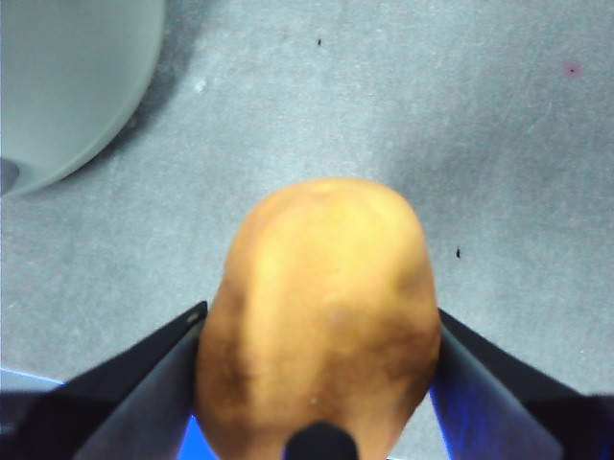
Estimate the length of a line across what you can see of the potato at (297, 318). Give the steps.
Real size ≈ 5.6 cm
Edge pixels: (206, 318), (438, 318)
Size in pixels = 438 - 206 = 232 px
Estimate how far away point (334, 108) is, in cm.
28.7
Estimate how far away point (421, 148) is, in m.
0.277
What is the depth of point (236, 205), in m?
0.290
